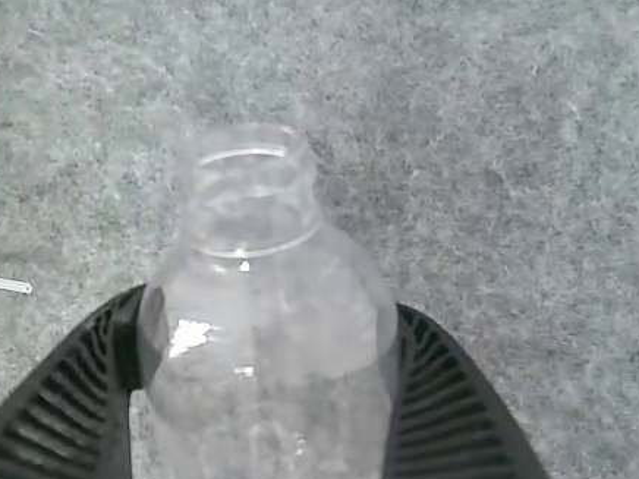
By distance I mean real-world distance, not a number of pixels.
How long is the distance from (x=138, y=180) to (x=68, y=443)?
0.443 feet

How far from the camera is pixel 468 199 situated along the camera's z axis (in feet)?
0.72

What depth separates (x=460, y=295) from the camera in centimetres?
21.3

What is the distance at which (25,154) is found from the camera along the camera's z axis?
0.713 feet

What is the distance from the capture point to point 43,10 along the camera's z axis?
0.23 m

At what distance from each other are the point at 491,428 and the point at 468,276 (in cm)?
12.0

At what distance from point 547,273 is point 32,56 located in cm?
18.8

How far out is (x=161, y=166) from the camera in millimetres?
218

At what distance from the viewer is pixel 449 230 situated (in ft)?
0.71

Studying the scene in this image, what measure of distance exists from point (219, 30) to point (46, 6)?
63 millimetres

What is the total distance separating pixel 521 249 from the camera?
0.709 ft

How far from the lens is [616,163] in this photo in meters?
0.22

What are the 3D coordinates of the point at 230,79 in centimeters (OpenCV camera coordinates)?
(-3.0, -5.5, 22.3)

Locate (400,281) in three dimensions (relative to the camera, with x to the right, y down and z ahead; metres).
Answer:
(0.026, 0.013, 0.213)

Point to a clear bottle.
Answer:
[261, 339]
